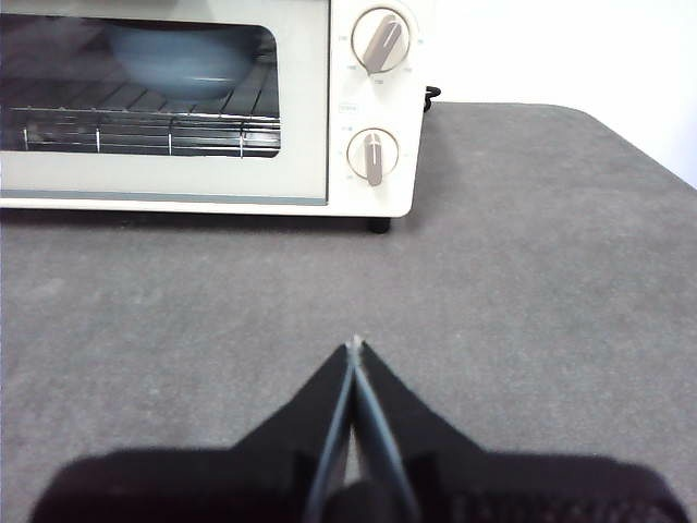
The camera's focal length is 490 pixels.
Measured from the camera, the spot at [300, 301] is 33 centimeters away.
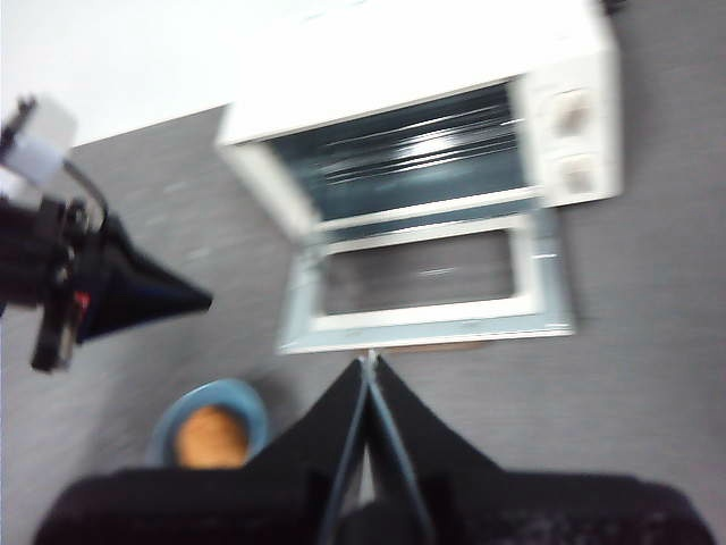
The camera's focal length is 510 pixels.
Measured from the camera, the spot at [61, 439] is 62 centimeters away.
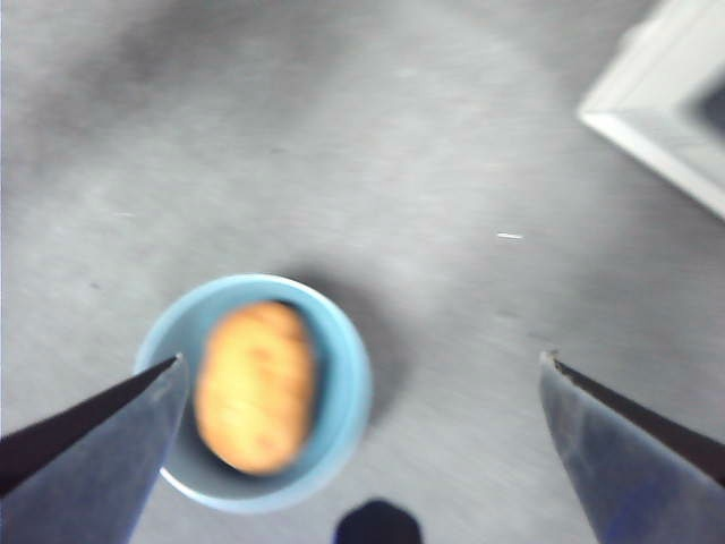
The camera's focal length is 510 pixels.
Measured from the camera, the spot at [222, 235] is 33 centimeters away.
